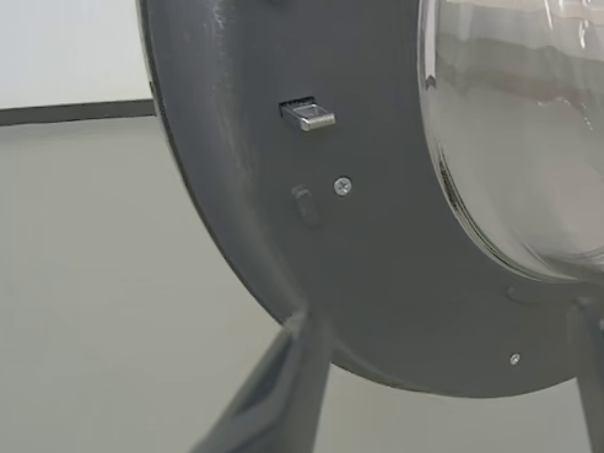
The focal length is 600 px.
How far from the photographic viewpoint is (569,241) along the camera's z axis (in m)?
0.25

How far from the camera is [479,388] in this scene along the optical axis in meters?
0.32

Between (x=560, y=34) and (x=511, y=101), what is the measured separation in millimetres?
31

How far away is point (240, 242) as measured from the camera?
0.24m

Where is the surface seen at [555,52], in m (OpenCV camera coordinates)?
(0.095, -0.067, 0.214)

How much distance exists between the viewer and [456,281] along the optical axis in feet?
0.92

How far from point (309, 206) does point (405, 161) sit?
0.143ft

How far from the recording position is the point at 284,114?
0.709 ft

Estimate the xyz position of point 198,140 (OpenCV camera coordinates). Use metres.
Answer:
(-0.035, -0.030, 0.223)

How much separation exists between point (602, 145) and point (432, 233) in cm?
8.3

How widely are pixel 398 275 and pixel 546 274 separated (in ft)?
0.26

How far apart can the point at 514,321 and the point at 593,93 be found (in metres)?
0.14

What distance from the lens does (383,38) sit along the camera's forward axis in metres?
0.22

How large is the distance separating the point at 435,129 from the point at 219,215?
0.295 feet

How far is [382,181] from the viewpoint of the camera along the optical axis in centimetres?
24.3

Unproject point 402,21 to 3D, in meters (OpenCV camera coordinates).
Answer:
(0.036, -0.076, 0.219)

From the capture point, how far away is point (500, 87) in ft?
0.74

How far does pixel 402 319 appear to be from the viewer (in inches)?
10.90
